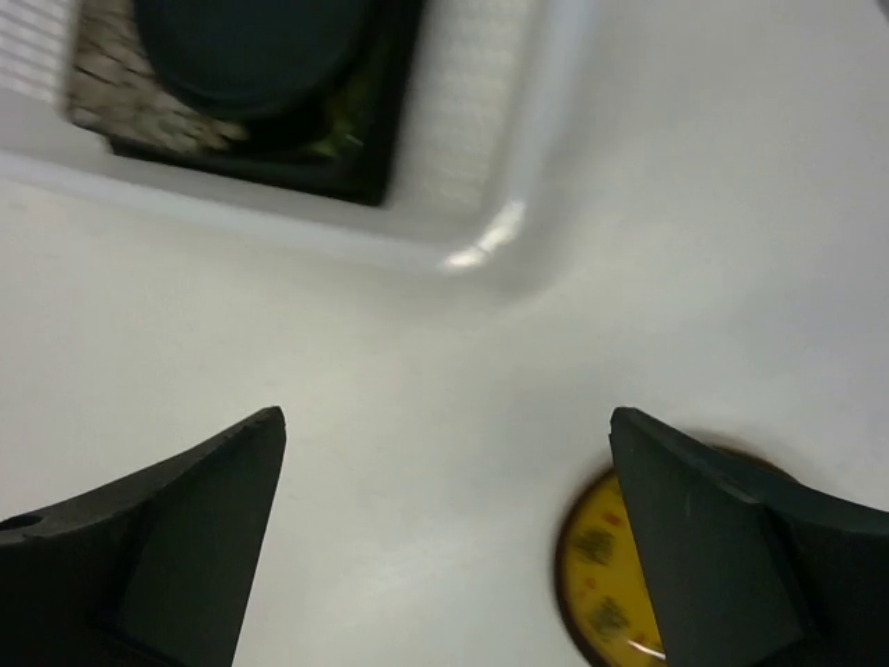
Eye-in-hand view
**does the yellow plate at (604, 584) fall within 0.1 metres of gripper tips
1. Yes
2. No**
2

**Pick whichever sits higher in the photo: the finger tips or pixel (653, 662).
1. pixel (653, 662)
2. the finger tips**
2

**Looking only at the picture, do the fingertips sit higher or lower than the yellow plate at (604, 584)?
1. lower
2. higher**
2

